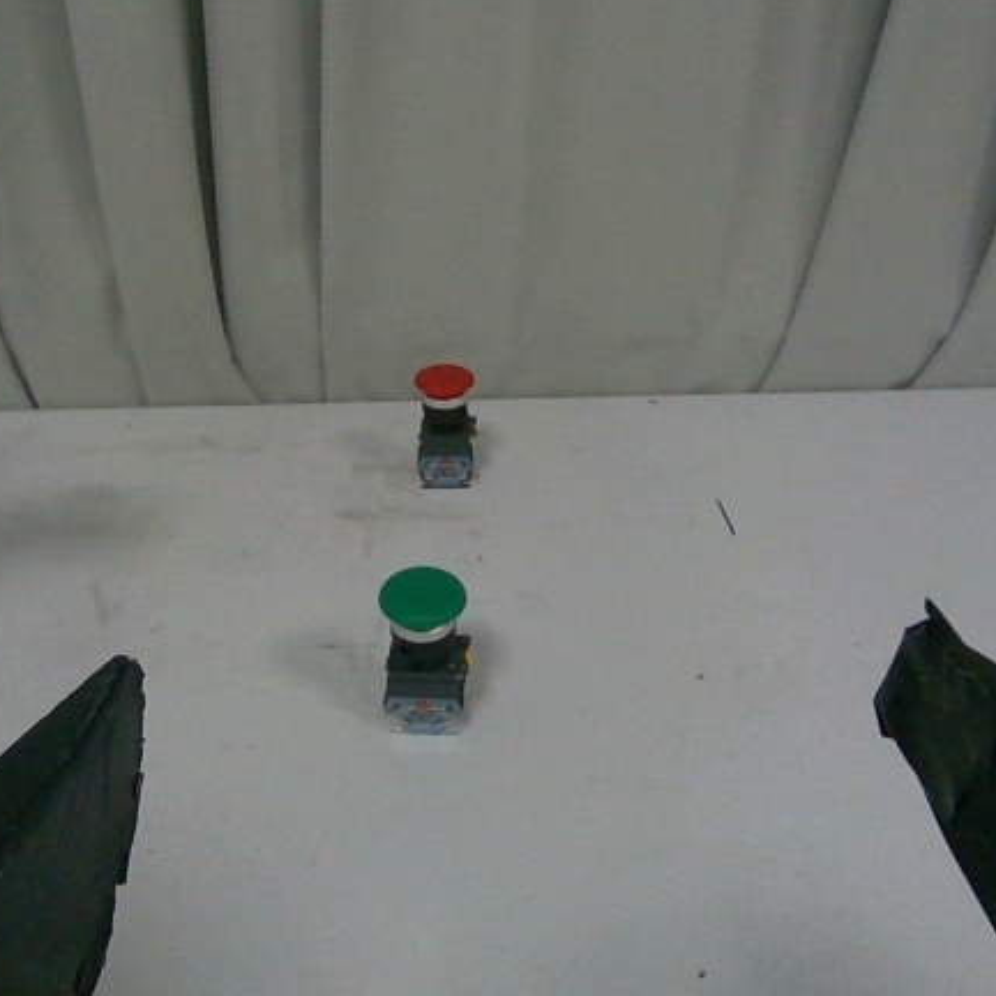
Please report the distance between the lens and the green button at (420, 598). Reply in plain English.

The camera is separated from the green button at (420, 598) by 39.5 cm.

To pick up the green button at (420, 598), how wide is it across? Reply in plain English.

In reality, the green button at (420, 598) is 3.5 cm wide.

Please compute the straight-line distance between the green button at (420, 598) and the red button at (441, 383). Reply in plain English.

The distance from the green button at (420, 598) to the red button at (441, 383) is 20.9 cm.

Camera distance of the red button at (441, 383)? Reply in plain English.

The red button at (441, 383) sits 57.5 cm from the camera.

